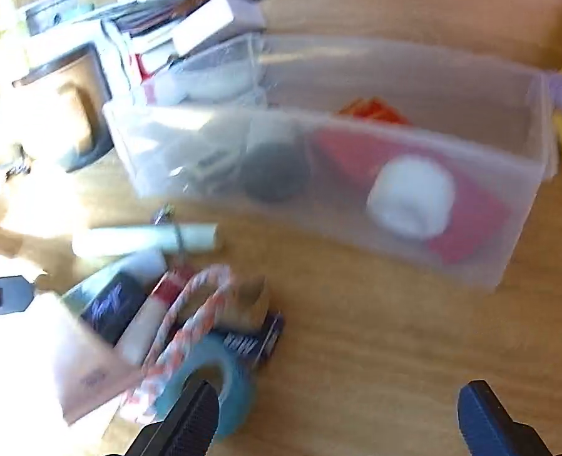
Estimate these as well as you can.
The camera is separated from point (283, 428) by 13.4 cm.
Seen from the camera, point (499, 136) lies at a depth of 26.2 cm.
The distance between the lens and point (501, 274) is 15.9 cm.
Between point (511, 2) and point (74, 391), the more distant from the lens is point (511, 2).
